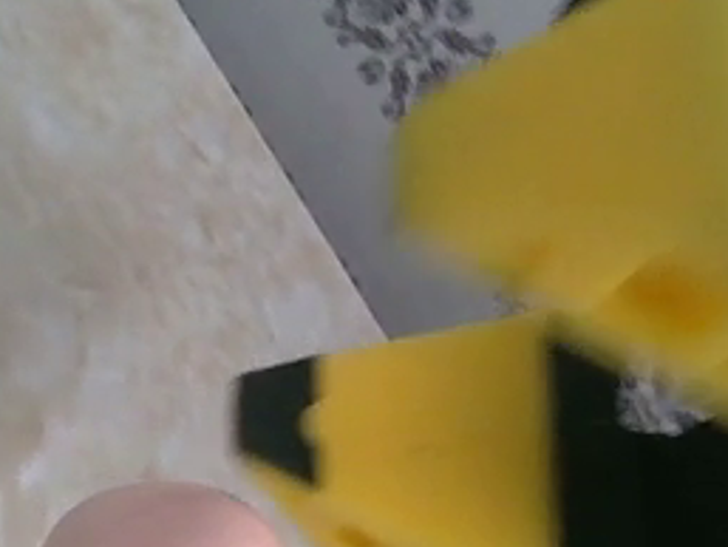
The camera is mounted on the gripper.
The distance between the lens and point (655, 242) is 10.4cm.
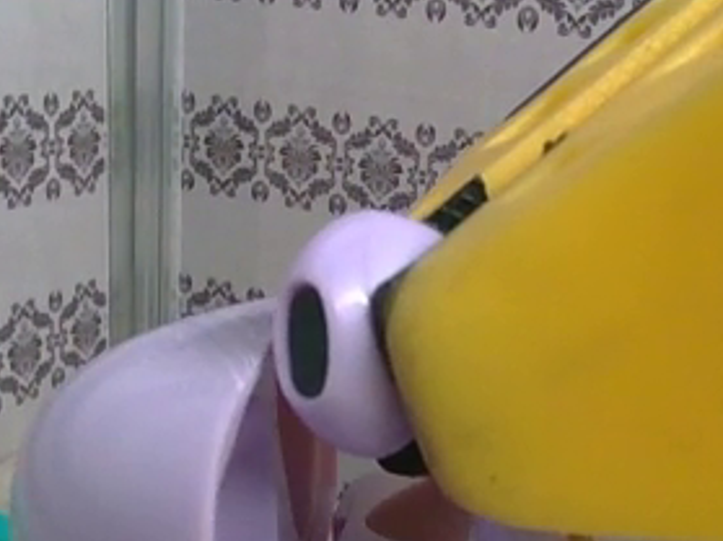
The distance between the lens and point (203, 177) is 74.3cm.
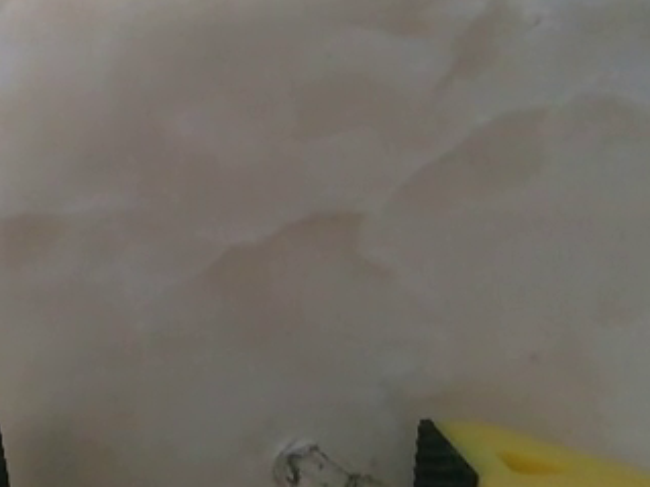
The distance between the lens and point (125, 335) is 9.7cm.
